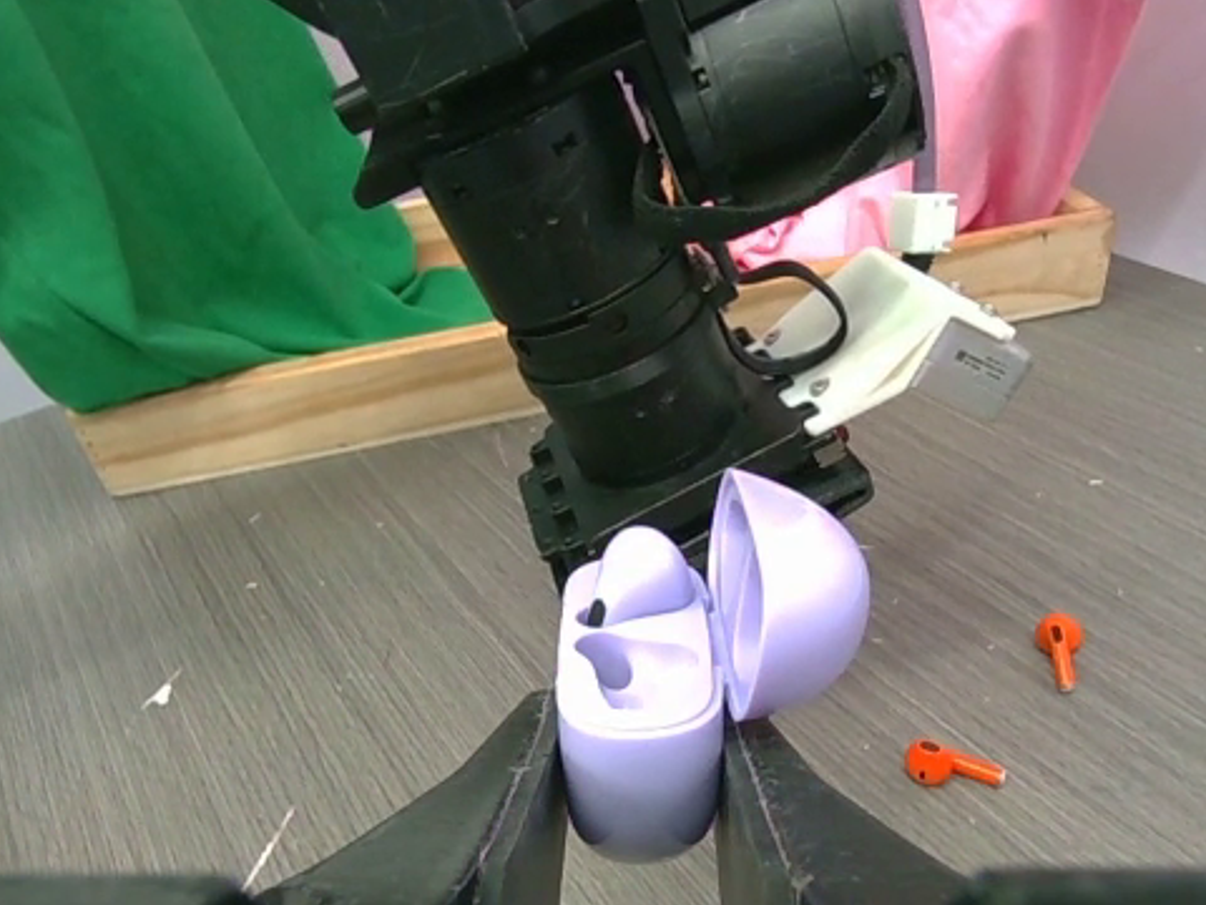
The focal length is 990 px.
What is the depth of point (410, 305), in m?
0.64
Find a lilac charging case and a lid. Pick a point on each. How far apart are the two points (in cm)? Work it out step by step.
Lilac charging case: pixel (664, 652), depth ≈ 12.6 cm
Lid: pixel (787, 574), depth ≈ 11.2 cm
Gap in the image plane ≈ 1.7 cm
Depth gap = 12.6 - 11.2 = 1.4 cm
Straight-line distance = √(gap in the image plane² + depth gap²) = √(1.7² + 1.4²) = 2.2 cm
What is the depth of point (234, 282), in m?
0.55
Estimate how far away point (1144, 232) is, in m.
0.63
